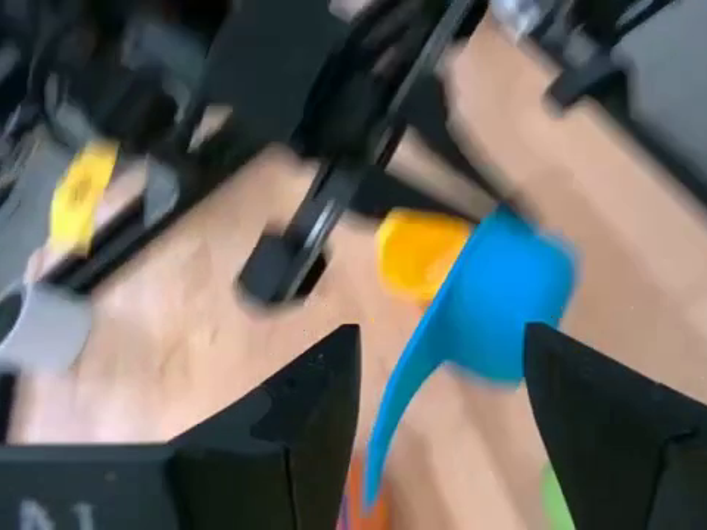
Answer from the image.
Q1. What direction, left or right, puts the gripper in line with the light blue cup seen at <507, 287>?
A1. Right.

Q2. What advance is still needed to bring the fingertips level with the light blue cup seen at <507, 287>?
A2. 2.9 in.

